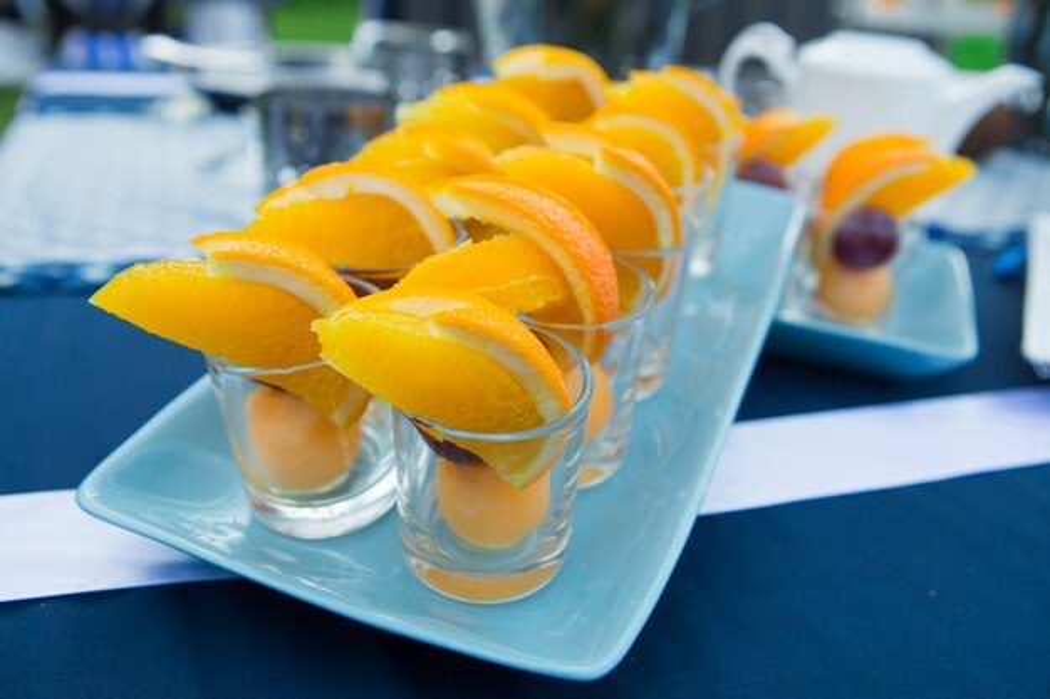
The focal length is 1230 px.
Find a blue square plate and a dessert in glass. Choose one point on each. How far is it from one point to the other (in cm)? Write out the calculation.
Blue square plate: pixel (606, 517), depth: about 36.5 cm
Dessert in glass: pixel (470, 434), depth: about 29.6 cm
Difference in the image plane: about 4.7 cm
Depth difference = 36.5 - 29.6 = 6.9 cm
Total distance = sqrt(difference in the image plane^2 + depth difference^2) = sqrt(4.7^2 + 6.9^2) = 8.3 cm
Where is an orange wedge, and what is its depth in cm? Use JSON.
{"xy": [245, 314], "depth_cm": 31.5}
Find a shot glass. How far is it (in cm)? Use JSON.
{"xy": [485, 505], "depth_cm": 32.1}
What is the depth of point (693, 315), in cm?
49.6
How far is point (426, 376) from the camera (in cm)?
29.3
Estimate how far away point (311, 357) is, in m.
0.326
